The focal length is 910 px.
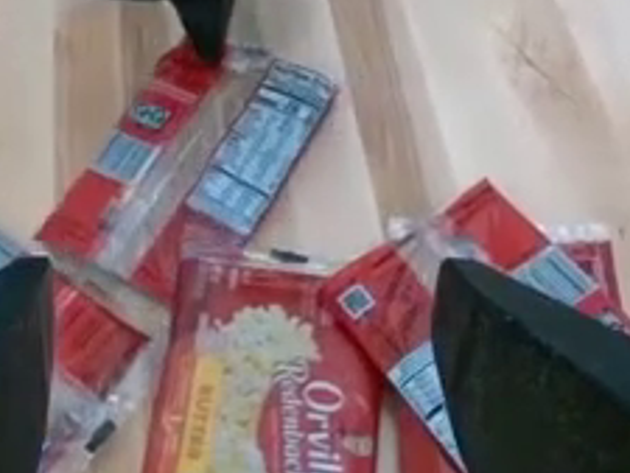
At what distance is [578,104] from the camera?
1.689 ft

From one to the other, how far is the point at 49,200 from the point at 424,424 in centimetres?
23.1

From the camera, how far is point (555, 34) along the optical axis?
53.9cm

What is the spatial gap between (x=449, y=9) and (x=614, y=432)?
1.640 feet

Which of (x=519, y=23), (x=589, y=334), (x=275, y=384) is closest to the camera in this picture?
(x=589, y=334)

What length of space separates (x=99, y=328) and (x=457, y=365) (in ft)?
1.19

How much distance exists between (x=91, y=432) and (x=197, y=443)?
0.05 m

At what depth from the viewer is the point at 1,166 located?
1.653 feet

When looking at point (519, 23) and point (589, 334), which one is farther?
point (519, 23)

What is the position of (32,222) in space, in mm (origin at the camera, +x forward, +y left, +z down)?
(486, 157, -7)

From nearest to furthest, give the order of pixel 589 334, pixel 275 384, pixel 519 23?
pixel 589 334 → pixel 275 384 → pixel 519 23

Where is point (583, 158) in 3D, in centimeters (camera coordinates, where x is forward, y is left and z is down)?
(49.8, -13.7, -4.2)

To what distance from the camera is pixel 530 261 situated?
17.30 inches

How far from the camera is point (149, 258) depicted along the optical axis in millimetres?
473

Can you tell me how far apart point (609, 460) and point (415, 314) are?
35.2 centimetres

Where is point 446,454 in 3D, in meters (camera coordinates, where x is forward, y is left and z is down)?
(0.417, -0.054, 0.093)

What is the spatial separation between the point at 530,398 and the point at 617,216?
415 mm

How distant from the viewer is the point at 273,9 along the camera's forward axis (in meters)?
0.56

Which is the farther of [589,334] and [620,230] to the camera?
[620,230]

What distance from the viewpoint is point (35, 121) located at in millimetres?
519

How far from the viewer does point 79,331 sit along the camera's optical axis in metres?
0.44

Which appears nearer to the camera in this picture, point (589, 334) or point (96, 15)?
point (589, 334)

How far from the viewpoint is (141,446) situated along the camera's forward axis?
42.6 cm
